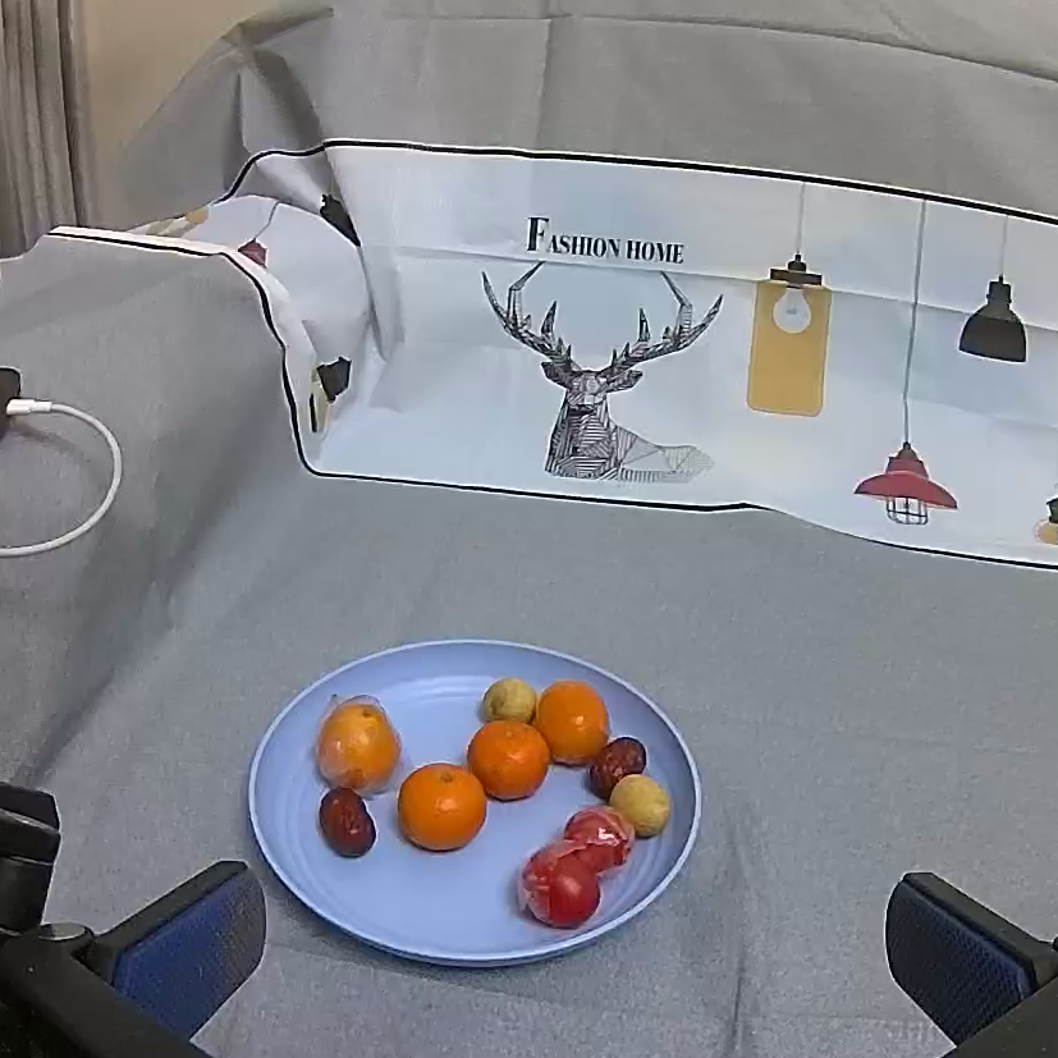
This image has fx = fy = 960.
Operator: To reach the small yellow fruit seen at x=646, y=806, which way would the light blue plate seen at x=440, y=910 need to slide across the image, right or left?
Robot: Right.
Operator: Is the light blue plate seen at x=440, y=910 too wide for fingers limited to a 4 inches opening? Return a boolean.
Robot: True
